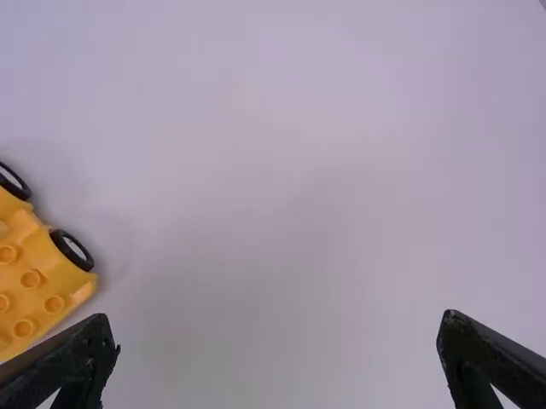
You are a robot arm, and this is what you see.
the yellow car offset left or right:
Left 10.9 cm
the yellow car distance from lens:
15.7 cm
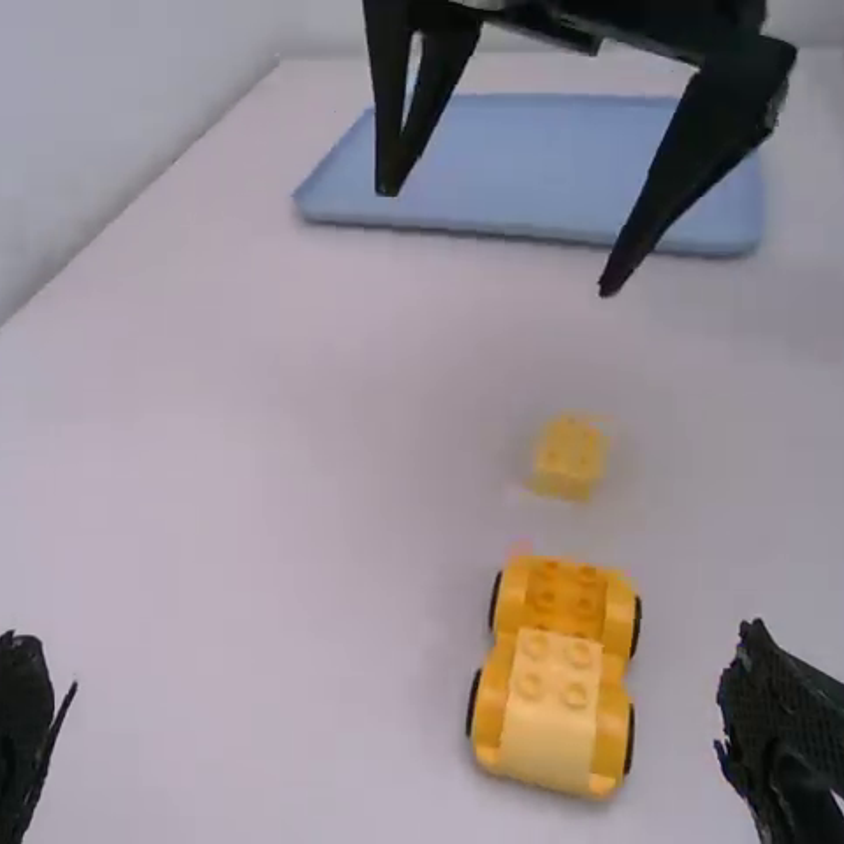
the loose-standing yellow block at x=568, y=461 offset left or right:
Right 9.6 cm
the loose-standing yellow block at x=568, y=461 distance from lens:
34.8 cm
